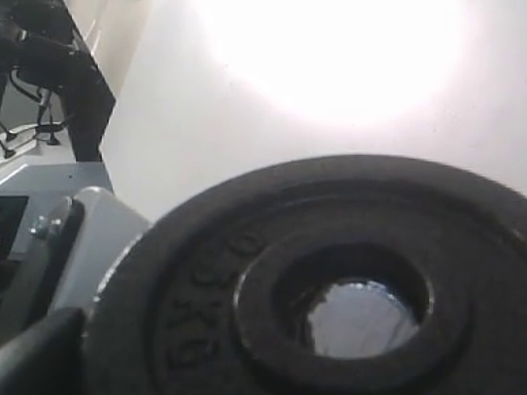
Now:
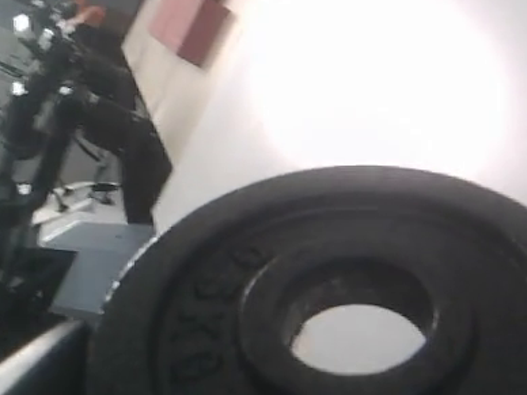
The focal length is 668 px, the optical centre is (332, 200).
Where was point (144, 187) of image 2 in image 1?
[89, 124]
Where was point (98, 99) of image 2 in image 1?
[29, 36]
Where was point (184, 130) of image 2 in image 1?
[122, 61]
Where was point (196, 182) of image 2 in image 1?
[140, 115]
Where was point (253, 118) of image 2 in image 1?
[191, 40]
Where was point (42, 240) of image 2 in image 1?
out of view
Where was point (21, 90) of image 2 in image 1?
out of view
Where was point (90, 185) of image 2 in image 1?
[33, 127]
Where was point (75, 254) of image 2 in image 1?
[27, 199]
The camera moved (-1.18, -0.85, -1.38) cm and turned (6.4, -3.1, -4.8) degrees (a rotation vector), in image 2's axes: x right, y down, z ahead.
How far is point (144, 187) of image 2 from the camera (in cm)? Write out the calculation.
Same point in image 1: (89, 124)
Lens distortion: small
Without the rotation = (89, 124) rotated by (-6.4, 3.1, 4.8) degrees = (135, 182)
Parallax in x = 135 - 144 = -9 px, too small to triangulate
Depth by eye ≈ 156.0 cm
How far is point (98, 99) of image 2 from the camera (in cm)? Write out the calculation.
Same point in image 1: (29, 36)
Lens distortion: small
Without the rotation = (29, 36) rotated by (-6.4, 3.1, 4.8) degrees = (89, 94)
Parallax in x = 89 - 98 = -9 px, too small to triangulate
Depth by eye ≈ 142.0 cm
